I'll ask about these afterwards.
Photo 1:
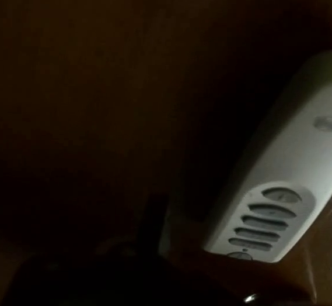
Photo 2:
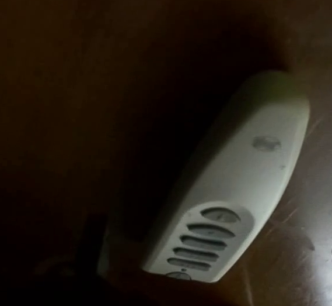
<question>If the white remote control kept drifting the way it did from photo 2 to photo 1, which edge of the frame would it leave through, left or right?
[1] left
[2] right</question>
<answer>2</answer>
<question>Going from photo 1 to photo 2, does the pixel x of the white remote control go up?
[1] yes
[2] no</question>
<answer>2</answer>
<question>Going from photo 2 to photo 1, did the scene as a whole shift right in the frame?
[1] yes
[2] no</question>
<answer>1</answer>
